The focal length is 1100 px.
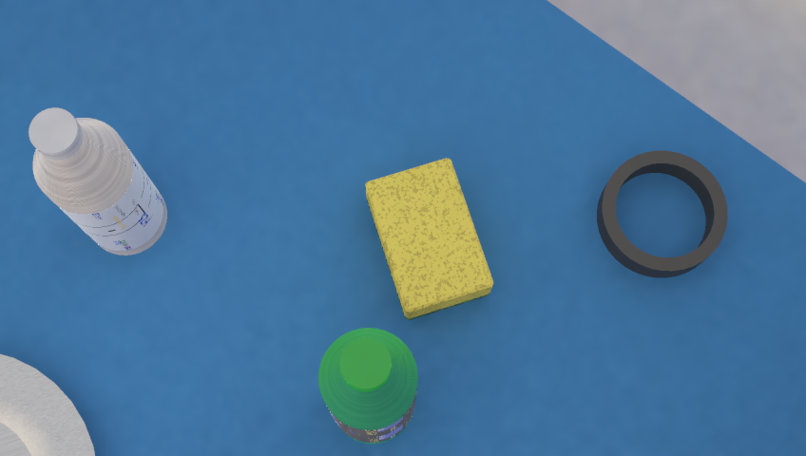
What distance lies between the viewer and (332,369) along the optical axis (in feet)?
2.224

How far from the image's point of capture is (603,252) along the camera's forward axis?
2.831 feet

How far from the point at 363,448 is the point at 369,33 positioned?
338 millimetres

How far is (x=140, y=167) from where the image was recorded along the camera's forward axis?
30.92 inches

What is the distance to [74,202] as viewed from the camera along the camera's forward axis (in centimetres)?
72.7

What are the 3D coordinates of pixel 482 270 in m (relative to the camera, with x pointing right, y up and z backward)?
(0.059, -0.032, -0.821)

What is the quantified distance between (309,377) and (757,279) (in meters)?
0.356

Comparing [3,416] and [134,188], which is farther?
[3,416]

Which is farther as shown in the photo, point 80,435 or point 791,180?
point 791,180

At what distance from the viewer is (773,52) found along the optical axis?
1.038 meters

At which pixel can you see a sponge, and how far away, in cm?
(429, 238), 82.8 cm

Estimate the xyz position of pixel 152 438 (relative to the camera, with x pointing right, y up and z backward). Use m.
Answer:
(-0.187, -0.158, -0.823)

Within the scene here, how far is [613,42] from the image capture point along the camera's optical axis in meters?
1.227

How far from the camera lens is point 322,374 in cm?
69.1

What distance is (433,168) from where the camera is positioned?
0.842 metres

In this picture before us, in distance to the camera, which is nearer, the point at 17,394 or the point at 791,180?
the point at 17,394

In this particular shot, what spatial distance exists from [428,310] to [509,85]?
20.4 cm

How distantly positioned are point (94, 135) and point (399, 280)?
245mm
